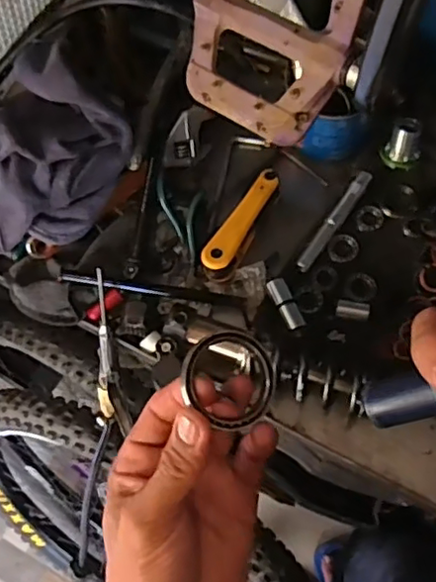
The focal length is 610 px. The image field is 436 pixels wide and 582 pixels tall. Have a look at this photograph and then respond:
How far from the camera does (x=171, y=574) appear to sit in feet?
1.010

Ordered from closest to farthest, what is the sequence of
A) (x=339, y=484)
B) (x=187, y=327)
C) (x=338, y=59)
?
(x=338, y=59)
(x=187, y=327)
(x=339, y=484)

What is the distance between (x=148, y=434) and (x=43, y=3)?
1.678 ft

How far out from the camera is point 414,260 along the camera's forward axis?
0.631m

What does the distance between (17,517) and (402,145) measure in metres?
1.041

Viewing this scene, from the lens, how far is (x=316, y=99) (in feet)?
1.077

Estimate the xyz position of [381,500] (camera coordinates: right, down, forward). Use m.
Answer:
(0.208, 0.266, 0.774)

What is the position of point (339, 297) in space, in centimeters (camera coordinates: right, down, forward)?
(12.4, 0.6, 61.6)

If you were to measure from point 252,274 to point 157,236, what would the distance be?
0.344 feet

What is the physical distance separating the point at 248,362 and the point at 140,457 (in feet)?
0.725

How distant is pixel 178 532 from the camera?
31.3 cm

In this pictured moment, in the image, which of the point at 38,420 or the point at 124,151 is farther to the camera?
the point at 38,420

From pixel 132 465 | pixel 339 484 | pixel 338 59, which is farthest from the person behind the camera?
pixel 339 484

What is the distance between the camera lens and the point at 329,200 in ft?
2.175

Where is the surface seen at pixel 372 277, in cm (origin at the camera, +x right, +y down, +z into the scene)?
(16.2, -1.4, 63.3)

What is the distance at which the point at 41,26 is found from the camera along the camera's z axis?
632mm

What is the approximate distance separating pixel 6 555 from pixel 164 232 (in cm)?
104.1

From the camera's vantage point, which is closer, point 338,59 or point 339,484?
point 338,59

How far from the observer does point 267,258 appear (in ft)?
2.076

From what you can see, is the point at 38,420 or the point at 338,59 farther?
the point at 38,420

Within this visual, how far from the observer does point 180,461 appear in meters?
0.304

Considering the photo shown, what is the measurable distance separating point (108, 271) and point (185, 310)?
9.9cm

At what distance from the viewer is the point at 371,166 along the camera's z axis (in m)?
0.661
